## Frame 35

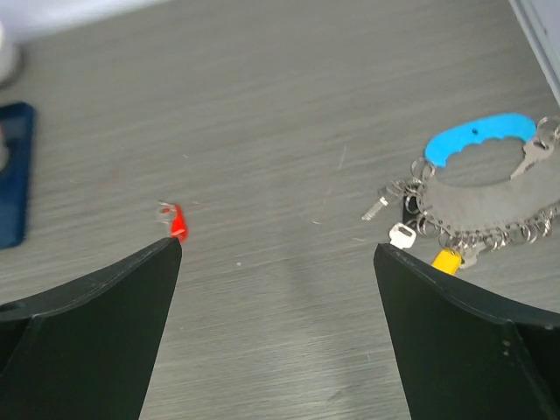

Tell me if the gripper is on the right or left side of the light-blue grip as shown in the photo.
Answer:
Left
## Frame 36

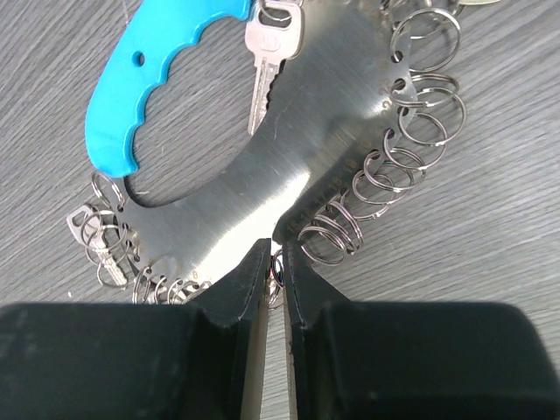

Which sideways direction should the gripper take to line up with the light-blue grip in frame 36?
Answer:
Left
